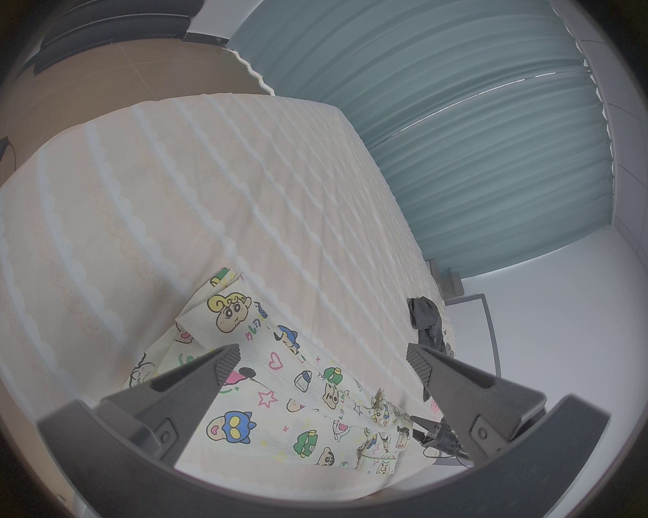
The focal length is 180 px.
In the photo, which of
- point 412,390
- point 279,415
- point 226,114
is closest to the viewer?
point 279,415

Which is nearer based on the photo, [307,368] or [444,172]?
[307,368]

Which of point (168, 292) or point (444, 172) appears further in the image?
point (444, 172)

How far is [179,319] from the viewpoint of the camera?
130 millimetres

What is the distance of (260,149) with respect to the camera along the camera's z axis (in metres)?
0.305

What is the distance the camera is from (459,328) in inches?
52.73

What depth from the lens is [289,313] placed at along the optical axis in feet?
0.829

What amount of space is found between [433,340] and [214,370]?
890mm

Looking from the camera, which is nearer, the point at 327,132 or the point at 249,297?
the point at 249,297

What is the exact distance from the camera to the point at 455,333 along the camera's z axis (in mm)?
1330

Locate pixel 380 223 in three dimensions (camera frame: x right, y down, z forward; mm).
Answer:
(227, -144, 694)

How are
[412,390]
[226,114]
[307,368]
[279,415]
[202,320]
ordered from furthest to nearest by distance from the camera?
[412,390] → [226,114] → [307,368] → [279,415] → [202,320]

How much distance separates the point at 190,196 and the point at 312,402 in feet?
1.011

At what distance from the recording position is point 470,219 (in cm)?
130.5

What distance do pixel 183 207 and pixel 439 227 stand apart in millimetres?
1830

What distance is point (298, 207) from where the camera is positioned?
1.108 ft

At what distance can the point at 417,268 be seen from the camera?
102.8 centimetres

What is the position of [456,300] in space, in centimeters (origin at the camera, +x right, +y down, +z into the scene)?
(139.9, 43.6, 158.1)

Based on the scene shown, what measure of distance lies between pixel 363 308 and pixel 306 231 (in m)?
0.228

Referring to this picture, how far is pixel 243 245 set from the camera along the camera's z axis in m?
0.227

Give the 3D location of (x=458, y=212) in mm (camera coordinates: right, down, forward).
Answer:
(1190, -415, 1315)

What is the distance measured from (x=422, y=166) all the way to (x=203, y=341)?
1613 millimetres

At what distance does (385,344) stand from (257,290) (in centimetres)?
40.2
